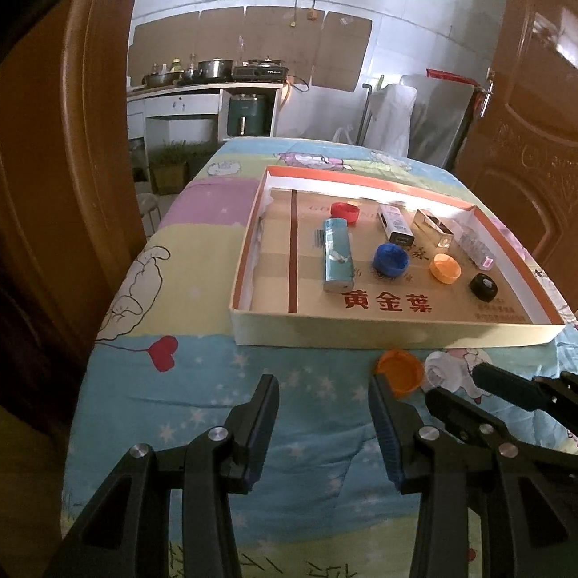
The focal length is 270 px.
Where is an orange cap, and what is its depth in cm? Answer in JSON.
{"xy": [399, 371], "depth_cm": 16.2}
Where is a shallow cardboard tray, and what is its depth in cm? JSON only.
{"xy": [373, 335], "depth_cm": 16.5}
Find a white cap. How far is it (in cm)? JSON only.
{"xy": [440, 369], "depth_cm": 16.8}
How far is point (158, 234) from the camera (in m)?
0.22
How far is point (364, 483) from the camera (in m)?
0.12
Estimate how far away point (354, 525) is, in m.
0.10
